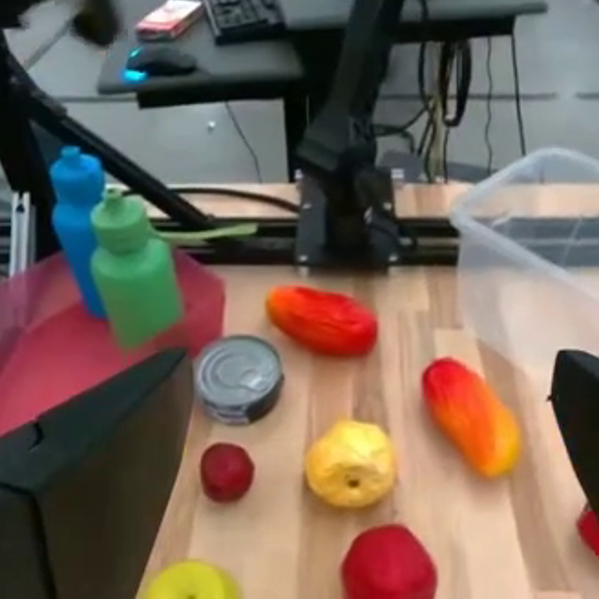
1. Which way across the photo must the orange-red pepper be dragged so that it reaches the green bottle? Answer right or left.
left
2. To put the yellow fruit at <351, 464> at the green bottle, which way in the frame must it move? Answer with up or down.
up
3. Across the image, toward the green bottle, which way does the yellow fruit at <351, 464> need to go? Left or right?
left
4. Would the fingertips undershoot the level of the yellow fruit at <351, 464> were the gripper moved 520 millimetres forward along its axis? Yes or no?
no
5. The green bottle won't move. To reach it, does the orange-red pepper go up or down in the image?
up
